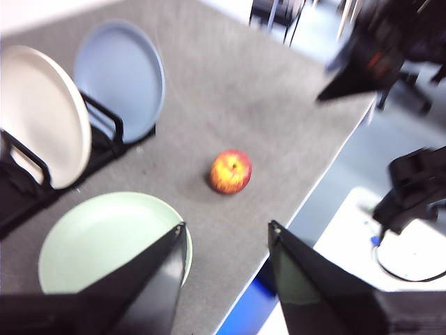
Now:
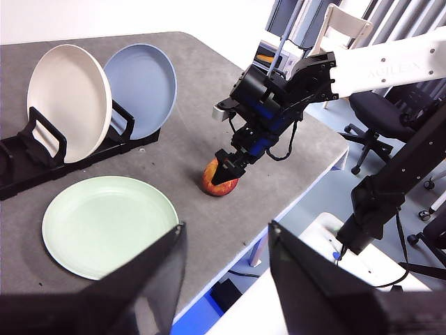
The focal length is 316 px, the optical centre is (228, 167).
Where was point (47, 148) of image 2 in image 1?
[31, 173]
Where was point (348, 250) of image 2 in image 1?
[388, 231]
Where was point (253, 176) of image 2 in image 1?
[268, 159]
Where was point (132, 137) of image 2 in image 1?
[125, 140]
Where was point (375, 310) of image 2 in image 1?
on the gripper
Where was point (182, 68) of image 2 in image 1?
[171, 32]
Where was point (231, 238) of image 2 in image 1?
[253, 242]
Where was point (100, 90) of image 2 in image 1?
[70, 101]
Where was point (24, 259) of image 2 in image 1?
hidden
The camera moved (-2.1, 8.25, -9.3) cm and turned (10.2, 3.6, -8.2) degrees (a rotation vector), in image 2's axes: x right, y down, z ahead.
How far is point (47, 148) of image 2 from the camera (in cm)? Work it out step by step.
Match in image 1: (31, 173)
Lens distortion: small
With the camera's turn undone = (31, 173) rotated by (-10.2, -3.6, 8.2) degrees = (-3, 200)
Disparity in y = 200 - 148 = 52 px
Pixels from centre = 200 - 167 = 33 px
Depth = (focal length * move down - pixels from centre * move ahead) / disparity = (316 * 8.25 - 33 * (-9.3)) / 52 = (2607 - (-306.9)) / 52 = 2913.9 / 52 = 56.0 cm
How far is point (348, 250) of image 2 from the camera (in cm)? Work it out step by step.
Match in image 1: (388, 231)
Lens distortion: small
With the camera's turn undone = (388, 231) rotated by (-10.2, -3.6, 8.2) degrees = (357, 311)
Disparity in y = 311 - 250 = 61 px
Pixels from centre = 311 - 167 = 144 px
Depth = (focal length * move down - pixels from centre * move ahead) / disparity = (316 * 8.25 - 144 * (-9.3)) / 61 = (2607 - (-1339.2)) / 61 = 3946.2 / 61 = 64.7 cm
